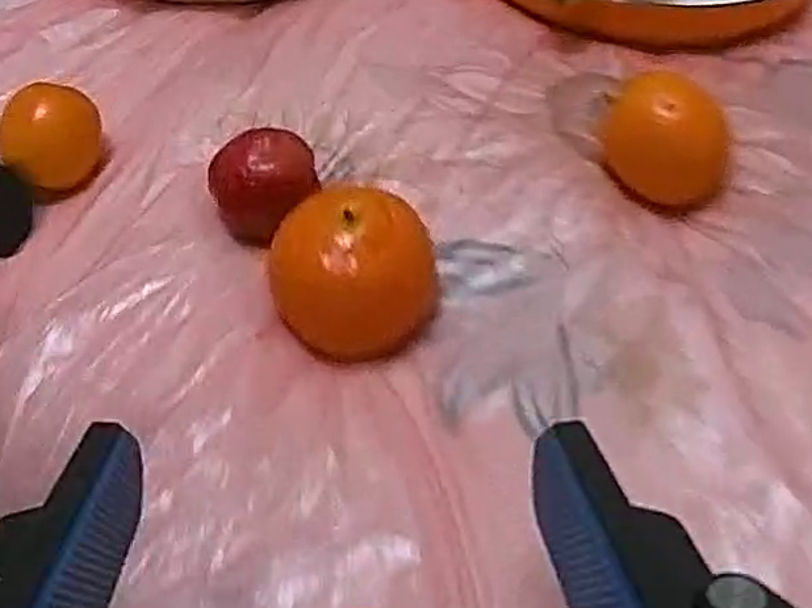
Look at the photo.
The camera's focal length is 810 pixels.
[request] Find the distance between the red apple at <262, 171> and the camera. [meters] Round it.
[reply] About 0.23 meters.
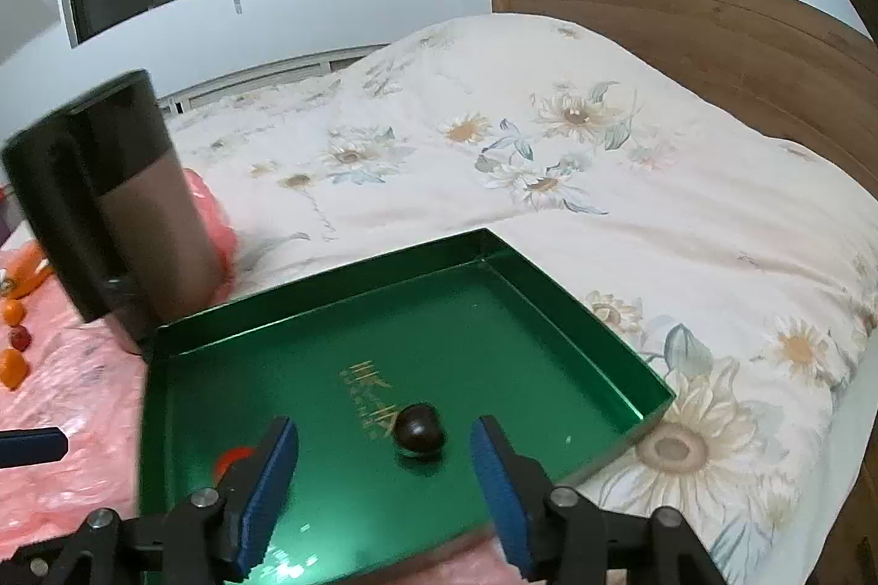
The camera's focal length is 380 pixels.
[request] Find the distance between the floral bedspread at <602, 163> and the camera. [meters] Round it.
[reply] About 0.43 meters.
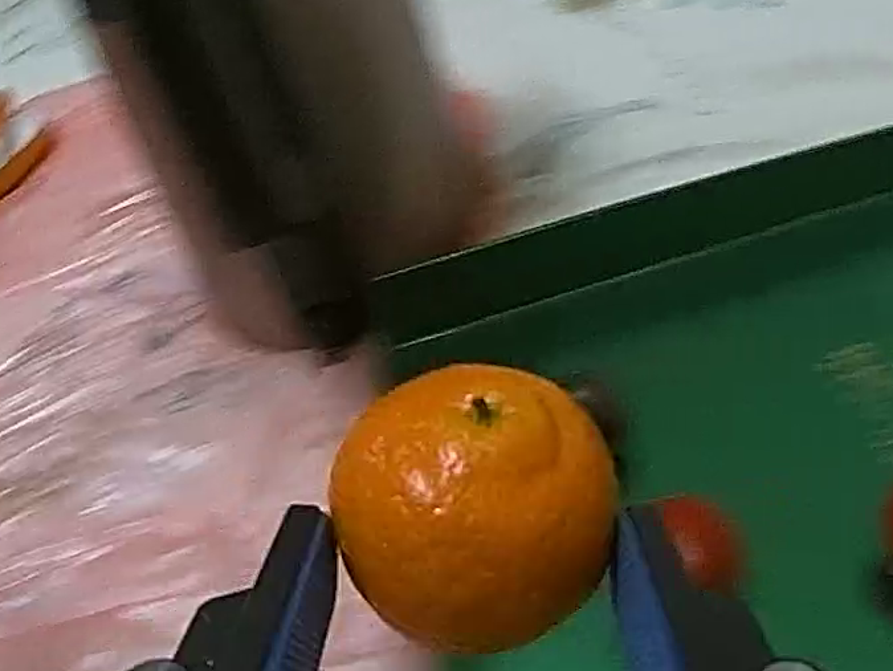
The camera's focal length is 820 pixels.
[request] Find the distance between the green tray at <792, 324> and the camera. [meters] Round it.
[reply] About 0.27 meters.
